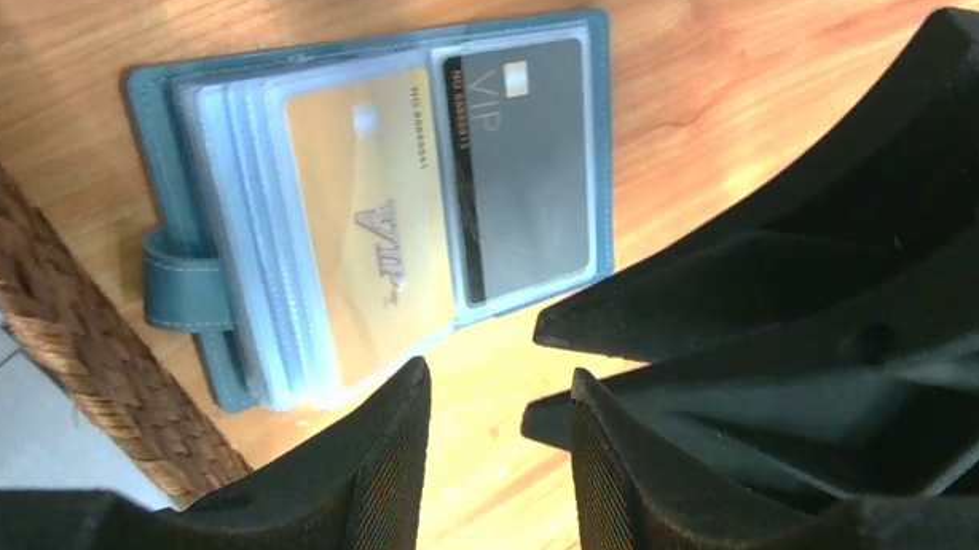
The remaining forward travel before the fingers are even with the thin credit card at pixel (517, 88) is 11.7 cm.
